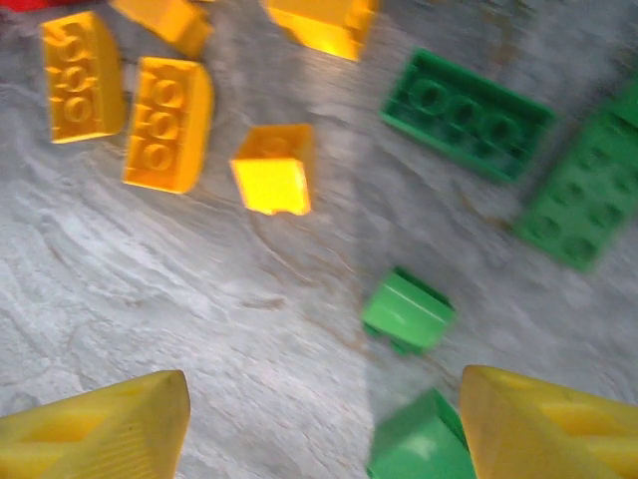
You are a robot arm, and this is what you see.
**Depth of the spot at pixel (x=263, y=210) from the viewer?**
190 mm

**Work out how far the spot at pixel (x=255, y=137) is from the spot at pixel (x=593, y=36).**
157 mm

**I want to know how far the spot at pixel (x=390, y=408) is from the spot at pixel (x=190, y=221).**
144 mm

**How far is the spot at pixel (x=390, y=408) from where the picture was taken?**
194 mm

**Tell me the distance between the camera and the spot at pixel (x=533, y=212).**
159 mm

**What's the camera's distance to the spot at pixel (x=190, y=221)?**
215 mm

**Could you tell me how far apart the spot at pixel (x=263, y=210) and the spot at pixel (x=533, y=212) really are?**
120 mm

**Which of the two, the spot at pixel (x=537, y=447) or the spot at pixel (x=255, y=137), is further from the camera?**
the spot at pixel (x=255, y=137)

